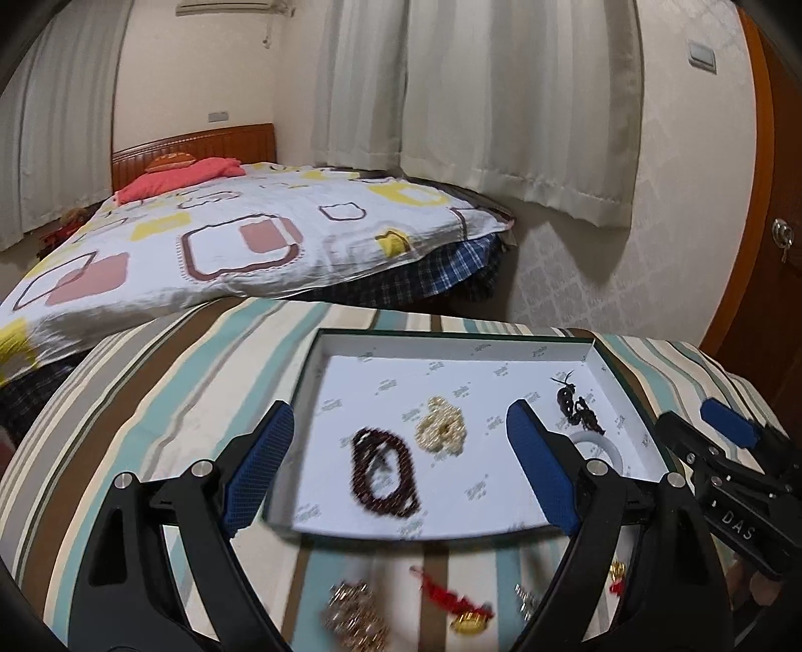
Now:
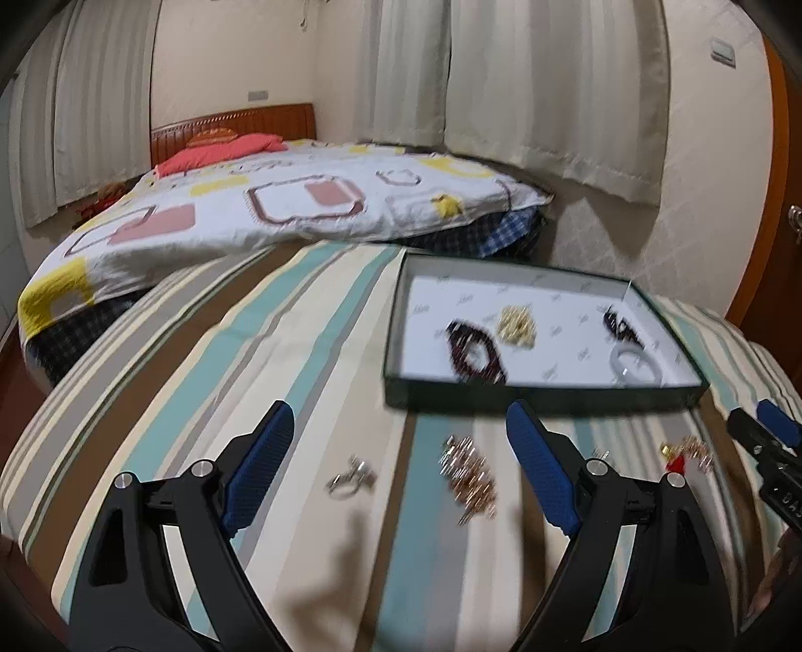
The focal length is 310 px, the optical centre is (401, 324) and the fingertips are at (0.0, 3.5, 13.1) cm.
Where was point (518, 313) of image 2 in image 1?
[444, 412]
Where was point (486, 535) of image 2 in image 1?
out of view
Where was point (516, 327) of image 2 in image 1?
[439, 431]
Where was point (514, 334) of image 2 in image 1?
[436, 440]
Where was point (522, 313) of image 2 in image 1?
[449, 411]
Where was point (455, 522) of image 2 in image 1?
out of view
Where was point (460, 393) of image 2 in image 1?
[355, 540]
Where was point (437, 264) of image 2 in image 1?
[356, 340]
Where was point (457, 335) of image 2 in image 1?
[363, 450]
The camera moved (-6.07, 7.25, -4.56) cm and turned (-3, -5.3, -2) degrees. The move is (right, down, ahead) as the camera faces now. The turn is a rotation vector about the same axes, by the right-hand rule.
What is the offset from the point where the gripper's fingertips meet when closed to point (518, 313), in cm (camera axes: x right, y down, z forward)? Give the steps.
In image 1: (444, 412)
Lens distortion: small
Corrected for the turn = (444, 412) rotated by (3, 5.3, 2) degrees = (470, 398)
Shift in y = 398 - 313 = 85 px
Pixels from centre = 398 - 324 = 74 px
Depth = (focal length * move down - pixels from centre * move ahead) / shift = (310 * 7.25 - 74 * (-4.56)) / 85 = (2247.5 - (-337.44)) / 85 = 2584.94 / 85 = 30.4 cm
Right of the camera ≈ 12.1 cm
Down from the camera ≈ -1.1 cm
Offset = (right, down, depth) - fingertips = (12.1, -1.1, 30.4) - (0.0, 3.5, 13.1) = (12.1, -4.6, 17.3) cm
Would the fingertips close on that exact spot? no
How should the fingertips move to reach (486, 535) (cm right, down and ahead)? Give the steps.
In image 1: out of view, so can't triangulate
Depth by eye ≈ 14.1 cm
Right of the camera ≈ 4.8 cm
Down from the camera ≈ 12.0 cm
Offset = (right, down, depth) - fingertips = (4.8, 12.0, 14.1) - (0.0, 3.5, 13.1) = (4.8, 8.5, 1.0) cm
Would the fingertips close on that exact spot? no
